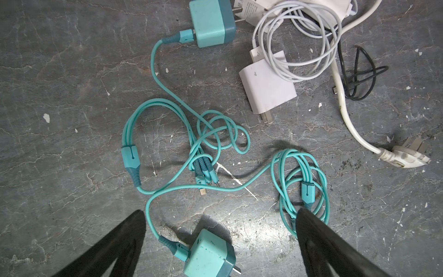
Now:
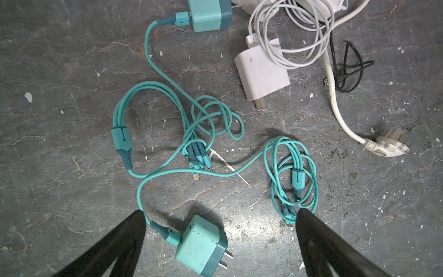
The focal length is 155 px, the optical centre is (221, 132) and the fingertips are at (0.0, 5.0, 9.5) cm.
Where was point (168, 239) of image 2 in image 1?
[176, 254]
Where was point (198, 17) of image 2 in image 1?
[201, 34]
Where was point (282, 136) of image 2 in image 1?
[290, 149]
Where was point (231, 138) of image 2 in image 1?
[237, 152]
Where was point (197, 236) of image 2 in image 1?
[205, 252]
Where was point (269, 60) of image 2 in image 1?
[274, 74]
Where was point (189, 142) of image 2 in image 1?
[195, 157]
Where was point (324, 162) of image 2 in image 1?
[336, 173]
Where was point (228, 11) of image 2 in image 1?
[232, 26]
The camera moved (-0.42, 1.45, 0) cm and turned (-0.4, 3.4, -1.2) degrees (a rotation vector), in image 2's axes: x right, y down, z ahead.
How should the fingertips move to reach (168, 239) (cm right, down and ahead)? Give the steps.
Match in image 1: (176, 254)
Lens distortion: small, but non-square pixels can throw off triangulation
Estimated depth ≈ 16.5 cm
Right of the camera ≈ -5.6 cm
Down from the camera ≈ 10.7 cm
From the fingertips = (right, down, depth) − fingertips = (-5.6, 10.7, 16.5) − (0.0, 5.0, 9.5) = (-5.6, 5.7, 7.0) cm
Between the fingers? no
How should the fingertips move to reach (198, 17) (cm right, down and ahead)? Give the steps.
Match in image 1: (201, 34)
Lens distortion: small
Without the rotation = (201, 34) rotated by (0.4, -3.4, 1.2) degrees = (194, 31)
Disparity in y = 31 − 17 = 14 px
Pixels from centre = 31 − 132 = -101 px
Depth = (focal length × move down − pixels from centre × move ahead) / disparity = (155 × 1.45 − (-101) × 0) / 14 = (224.75 − 0) / 14 = 224.75 / 14 = 16.1 cm
Right of the camera ≈ -2.4 cm
Down from the camera ≈ -11.2 cm
From the fingertips = (right, down, depth) − fingertips = (-2.4, -11.2, 16.1) − (0.0, 5.0, 9.5) = (-2.4, -16.2, 6.6) cm
Between the fingers? no
